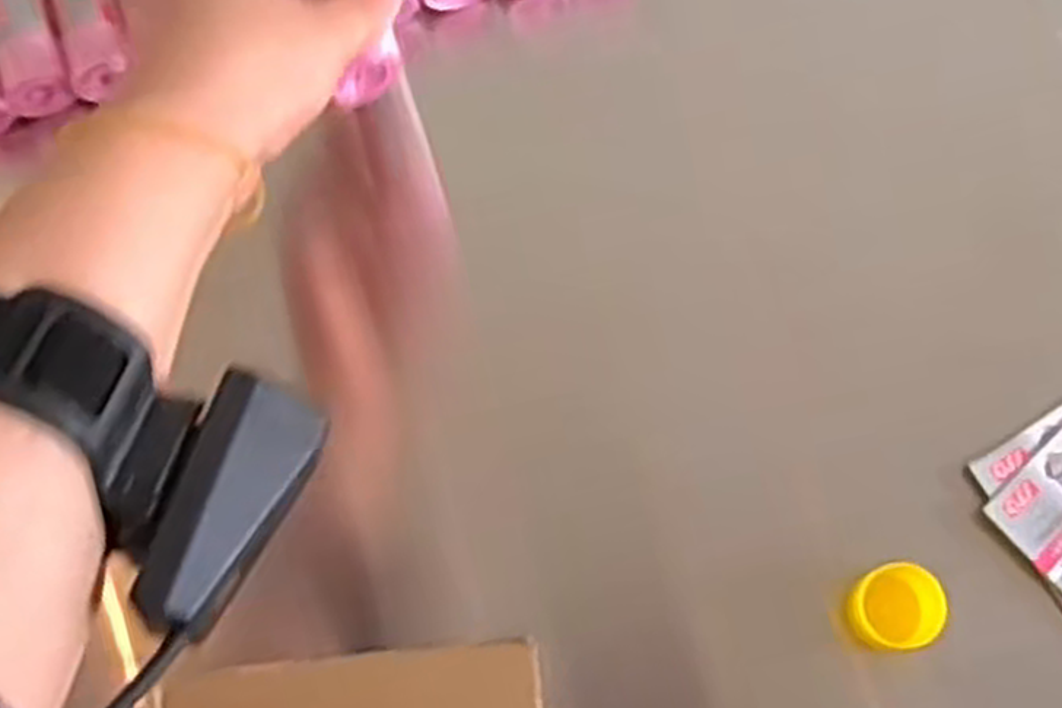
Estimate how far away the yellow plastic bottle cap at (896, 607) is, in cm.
40.5
